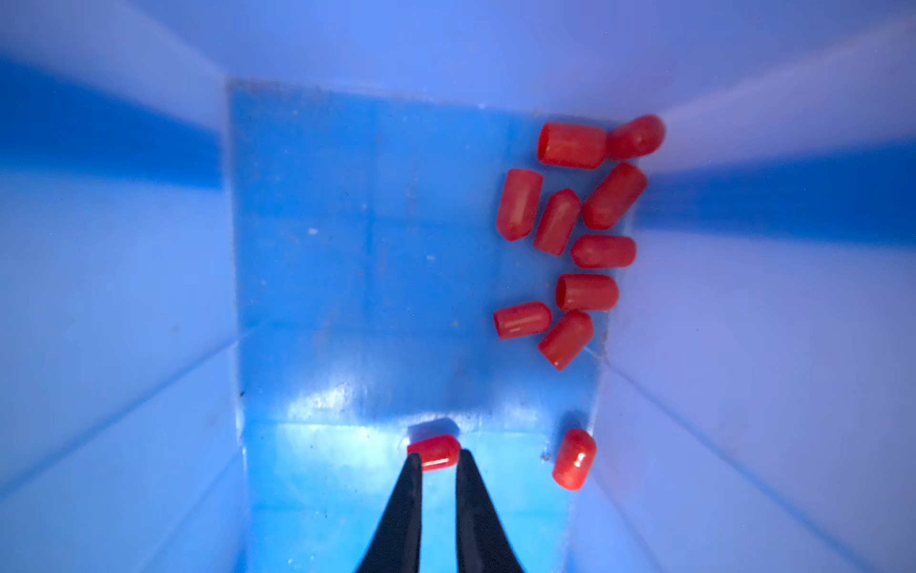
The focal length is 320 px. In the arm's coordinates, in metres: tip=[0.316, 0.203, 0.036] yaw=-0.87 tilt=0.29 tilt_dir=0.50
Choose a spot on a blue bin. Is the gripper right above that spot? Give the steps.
Blue bin: at (259, 265)
Going straight down, the gripper lands at: (441, 426)
Error right in the picture ≈ -0.058 m
Error up in the picture ≈ 0.053 m
Picture right, in the arm's axes = (cos(yaw), sin(yaw)) = (cos(-0.87), sin(-0.87)) = (0.645, -0.764)
Picture up, in the arm's axes = (-sin(yaw), cos(yaw)) = (0.764, 0.645)
Move = error right × picture right + error up × picture up = -0.058 × (0.645, -0.764) + 0.053 × (0.764, 0.645) = (0.003, 0.078) m
New position = tip + move = (0.316, 0.203) + (0.003, 0.078) = (0.319, 0.281) m
Length of the move = √(0.003² + 0.078²) = 0.078 m
Lined up (within 0.02 m)? 0.078 ≥ 0.02, so no
